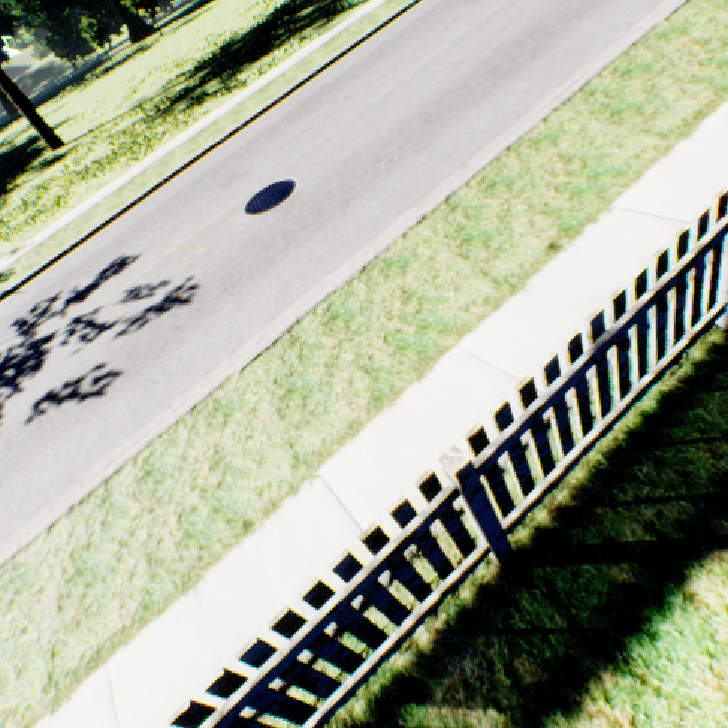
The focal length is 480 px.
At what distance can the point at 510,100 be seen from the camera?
25.0 ft

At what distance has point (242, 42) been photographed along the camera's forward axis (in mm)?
22787

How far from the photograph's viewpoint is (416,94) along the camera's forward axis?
9.30m

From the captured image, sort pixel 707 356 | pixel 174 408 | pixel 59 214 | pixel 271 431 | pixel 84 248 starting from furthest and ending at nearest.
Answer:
pixel 59 214
pixel 84 248
pixel 174 408
pixel 271 431
pixel 707 356

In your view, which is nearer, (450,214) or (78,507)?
(78,507)

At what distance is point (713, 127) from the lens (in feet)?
17.2

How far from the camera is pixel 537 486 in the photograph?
334cm

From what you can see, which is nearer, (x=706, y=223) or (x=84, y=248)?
(x=706, y=223)

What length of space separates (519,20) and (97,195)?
40.6 feet

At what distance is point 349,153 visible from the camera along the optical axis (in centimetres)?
875

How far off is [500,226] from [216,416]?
12.7 ft

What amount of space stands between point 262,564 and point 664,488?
9.69 feet

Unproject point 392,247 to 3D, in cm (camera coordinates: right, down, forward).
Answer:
(35, -151, 607)

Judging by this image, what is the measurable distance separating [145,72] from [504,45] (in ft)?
108

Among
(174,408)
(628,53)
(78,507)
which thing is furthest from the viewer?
(628,53)

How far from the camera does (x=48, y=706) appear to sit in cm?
383

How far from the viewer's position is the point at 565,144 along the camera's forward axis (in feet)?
19.9

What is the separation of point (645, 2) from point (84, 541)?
37.5ft

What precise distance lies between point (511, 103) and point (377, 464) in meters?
6.45

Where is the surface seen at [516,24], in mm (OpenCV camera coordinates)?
(3108, -6992, 9630)

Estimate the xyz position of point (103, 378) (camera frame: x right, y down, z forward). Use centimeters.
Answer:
(-392, 21, 693)

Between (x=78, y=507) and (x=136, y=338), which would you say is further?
(x=136, y=338)

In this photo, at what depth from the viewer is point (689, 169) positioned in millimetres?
4972
